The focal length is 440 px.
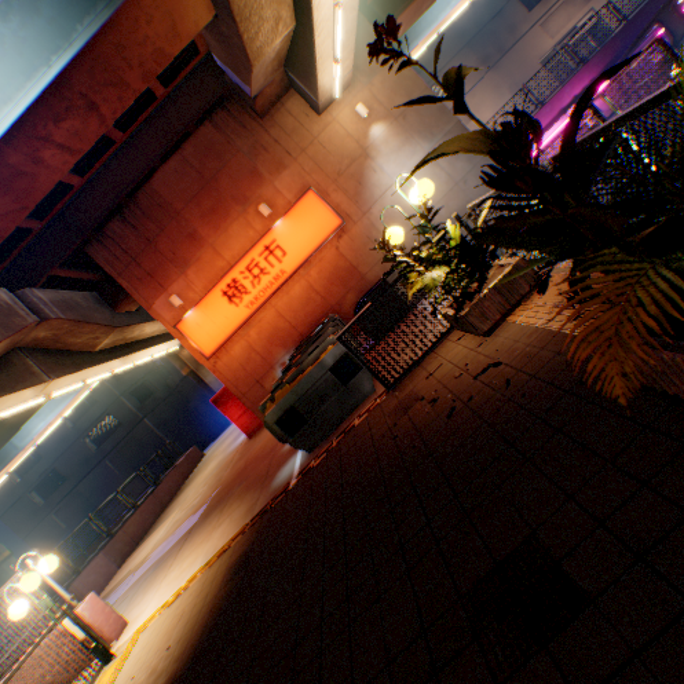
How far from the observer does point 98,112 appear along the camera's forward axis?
8638 mm

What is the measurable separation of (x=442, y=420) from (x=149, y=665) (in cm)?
510

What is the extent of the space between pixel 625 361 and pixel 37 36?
384 inches

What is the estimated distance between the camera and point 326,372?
7.77 metres

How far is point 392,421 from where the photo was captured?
5871 mm

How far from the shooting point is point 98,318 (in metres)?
17.0

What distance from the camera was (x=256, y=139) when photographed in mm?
14694

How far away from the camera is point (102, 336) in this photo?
17.5 m

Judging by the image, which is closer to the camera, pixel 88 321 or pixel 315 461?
pixel 315 461

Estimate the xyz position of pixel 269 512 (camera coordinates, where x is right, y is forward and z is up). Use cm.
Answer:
(-116, 706, -269)

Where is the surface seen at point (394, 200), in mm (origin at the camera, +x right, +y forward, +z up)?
(1801, 15054, 4912)

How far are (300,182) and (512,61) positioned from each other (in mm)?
34225

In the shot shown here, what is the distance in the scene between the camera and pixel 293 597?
425cm

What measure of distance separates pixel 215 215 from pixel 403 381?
35.8ft

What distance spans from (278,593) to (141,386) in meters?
42.4

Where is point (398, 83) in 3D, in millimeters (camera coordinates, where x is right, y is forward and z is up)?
(1903, 14583, 8750)

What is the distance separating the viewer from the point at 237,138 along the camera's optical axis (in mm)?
14671

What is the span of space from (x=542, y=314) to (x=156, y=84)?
12015 millimetres

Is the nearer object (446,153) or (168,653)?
(446,153)

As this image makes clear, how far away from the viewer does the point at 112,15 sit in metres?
7.15

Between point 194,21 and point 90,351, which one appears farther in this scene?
point 90,351

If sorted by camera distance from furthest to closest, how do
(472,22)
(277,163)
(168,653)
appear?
(472,22), (277,163), (168,653)

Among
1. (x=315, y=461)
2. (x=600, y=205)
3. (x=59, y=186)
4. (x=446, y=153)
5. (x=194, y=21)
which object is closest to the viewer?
(x=600, y=205)
